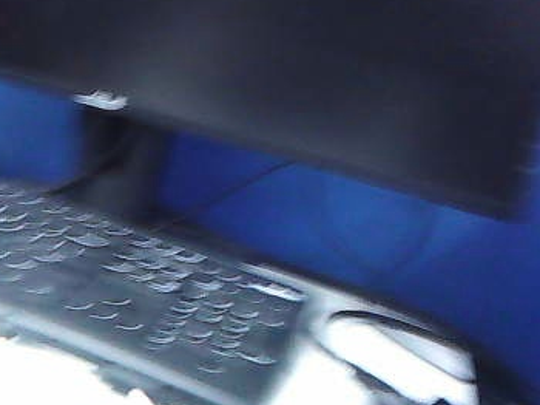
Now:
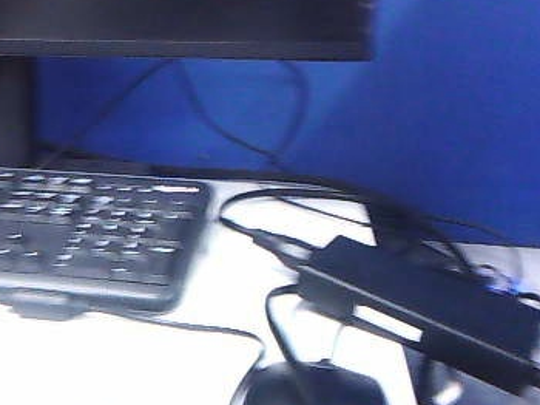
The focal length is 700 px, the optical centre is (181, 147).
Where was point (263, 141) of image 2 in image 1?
[374, 260]
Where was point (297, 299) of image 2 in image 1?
out of view
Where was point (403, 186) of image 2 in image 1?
[511, 346]
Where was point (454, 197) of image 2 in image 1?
out of view
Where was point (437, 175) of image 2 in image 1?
out of view
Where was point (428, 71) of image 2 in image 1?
out of view
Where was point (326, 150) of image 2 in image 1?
[438, 287]
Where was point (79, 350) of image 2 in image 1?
out of view
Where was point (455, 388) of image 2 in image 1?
out of view
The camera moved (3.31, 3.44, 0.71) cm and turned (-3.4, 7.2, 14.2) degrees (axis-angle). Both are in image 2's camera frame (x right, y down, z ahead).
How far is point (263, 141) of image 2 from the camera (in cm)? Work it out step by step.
Match in image 1: (374, 260)
Lens distortion: small
Without the rotation = (374, 260) rotated by (3.4, -7.2, -14.2) degrees = (298, 177)
Shift in y = 177 − 141 = 36 px
Pixels from centre = 177 − 147 = 30 px
Depth = (focal length × move down − pixels from centre × move ahead) / shift = (700 × 3.44 − 30 × 0.71) / 36 = (2408 − 21.3) / 36 = 2386.7 / 36 = 66.3 cm
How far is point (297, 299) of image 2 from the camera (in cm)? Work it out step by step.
Match in image 1: out of view, so can't triangulate
Depth by eye ≈ 43.7 cm
